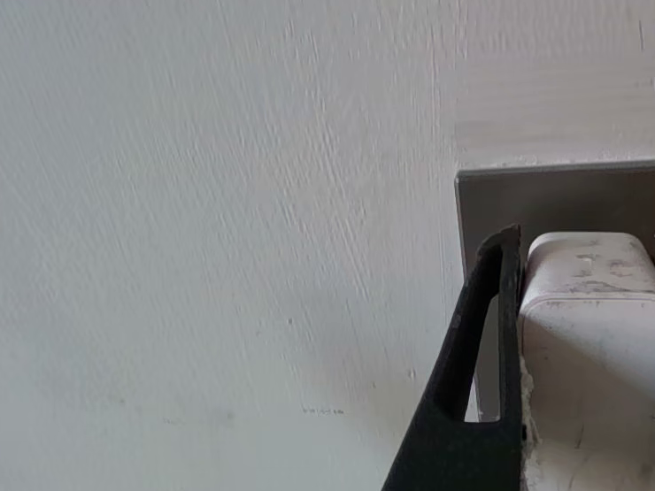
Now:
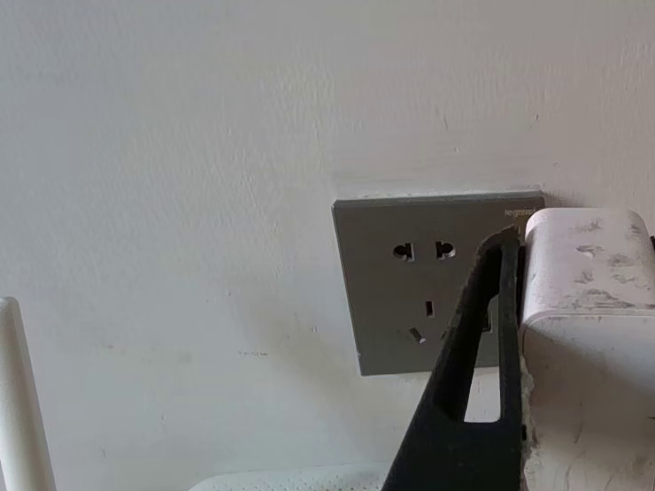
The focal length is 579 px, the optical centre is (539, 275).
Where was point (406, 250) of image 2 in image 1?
hidden
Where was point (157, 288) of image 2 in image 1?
[187, 313]
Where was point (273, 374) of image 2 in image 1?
[351, 439]
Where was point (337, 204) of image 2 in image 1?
[461, 176]
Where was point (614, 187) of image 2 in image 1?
out of view
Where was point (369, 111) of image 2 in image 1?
[519, 20]
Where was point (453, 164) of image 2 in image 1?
[645, 108]
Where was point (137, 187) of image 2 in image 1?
[156, 156]
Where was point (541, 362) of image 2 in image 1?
on the gripper
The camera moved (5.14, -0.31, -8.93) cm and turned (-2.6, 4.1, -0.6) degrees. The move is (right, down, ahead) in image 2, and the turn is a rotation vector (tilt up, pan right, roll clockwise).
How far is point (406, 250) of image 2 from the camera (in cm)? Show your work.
Same point in image 1: hidden, so can't triangulate
Depth by eye ≈ 24.2 cm
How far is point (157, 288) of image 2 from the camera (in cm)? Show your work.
Same point in image 1: (187, 313)
Lens distortion: small
Corrected for the turn = (187, 313) rotated by (2.6, -4.1, 0.6) degrees = (128, 284)
Shift in x = 128 - 157 = -29 px
Pixels from centre = 128 - 539 = -411 px
Depth = (focal length · move right - pixels from centre · move ahead) / shift = (579 · 5.14 - (-411) · (-8.93)) / (-29) = (2976.06 - 3670.23) / (-29) = -694.17 / (-29) = 23.9 cm
